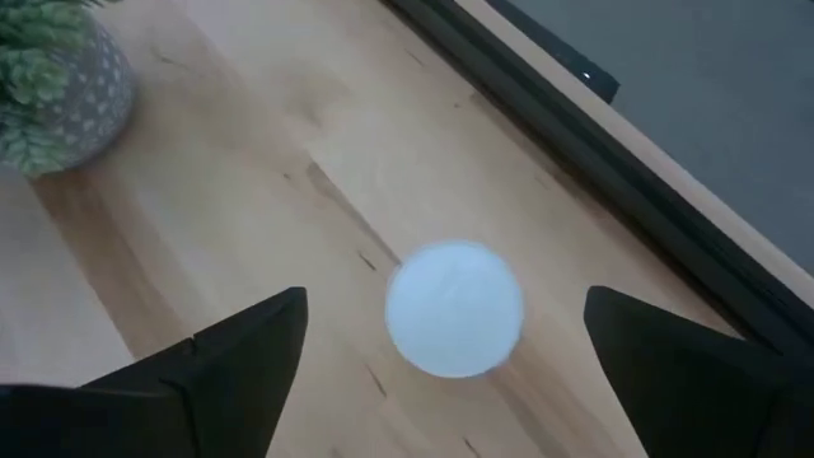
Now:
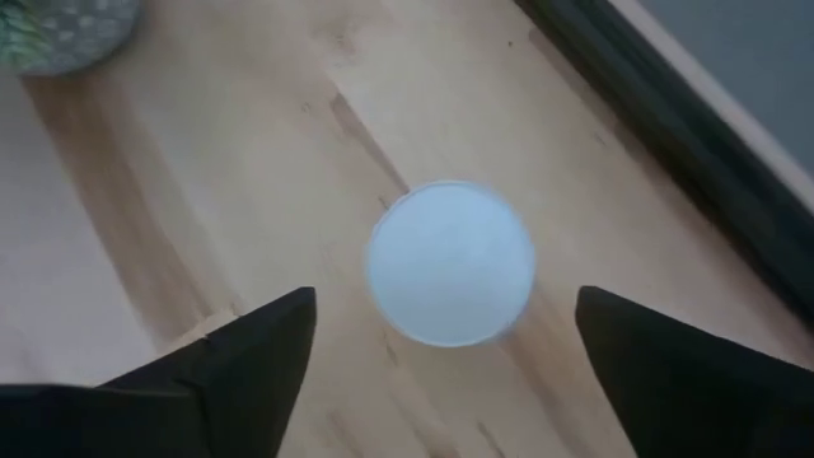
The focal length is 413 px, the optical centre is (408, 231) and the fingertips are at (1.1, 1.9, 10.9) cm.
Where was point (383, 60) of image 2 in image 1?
[350, 130]
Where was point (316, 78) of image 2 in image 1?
[291, 150]
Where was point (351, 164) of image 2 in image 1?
[330, 224]
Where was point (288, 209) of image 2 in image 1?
[276, 269]
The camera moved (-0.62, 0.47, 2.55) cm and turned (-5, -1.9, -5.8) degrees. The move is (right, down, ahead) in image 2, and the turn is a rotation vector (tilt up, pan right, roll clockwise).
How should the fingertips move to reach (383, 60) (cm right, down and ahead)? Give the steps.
Match in image 1: (350, 130)
Lens distortion: small
Corrected for the turn = (350, 130) rotated by (5, 1.9, 5.8) degrees = (375, 87)
Parallax in y = 87 - 60 = 27 px
Pixels from centre = 87 - 231 = -144 px
Depth = (focal length * move down - pixels from centre * move ahead) / parallax = (413 * 0.47 - (-144) * 2.55) / 27 = (194.11 - (-367.2)) / 27 = 561.31 / 27 = 20.8 cm
Right of the camera = (x - centre x) * depth / focal length = (383 - 408) * 20.8 / 413 = -1.3 cm
Down from the camera = (y - centre y) * depth / focal length = (60 - 231) * 20.8 / 413 = -8.6 cm
Offset = (right, down, depth) - fingertips = (-1.3, -8.6, 20.8) - (1.1, 1.9, 10.9) = (-2.4, -10.5, 9.9) cm
Between the fingers? no
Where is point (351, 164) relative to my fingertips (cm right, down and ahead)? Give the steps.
Match in image 1: (330, 224)
Lens distortion: small
Corrected for the turn = (330, 224) rotated by (5, 1.9, 5.8) degrees = (347, 181)
Parallax in y = 181 - 164 = 17 px
Pixels from centre = 181 - 231 = -50 px
Depth = (focal length * move down - pixels from centre * move ahead) / parallax = (413 * 0.47 - (-50) * 2.55) / 17 = (194.11 - (-127.5)) / 17 = 321.61 / 17 = 18.9 cm
Right of the camera = (x - centre x) * depth / focal length = (351 - 408) * 18.9 / 413 = -2.6 cm
Down from the camera = (y - centre y) * depth / focal length = (164 - 231) * 18.9 / 413 = -3.1 cm
Offset = (right, down, depth) - fingertips = (-2.6, -3.1, 18.9) - (1.1, 1.9, 10.9) = (-3.7, -5.0, 8.0) cm
Between the fingers? no
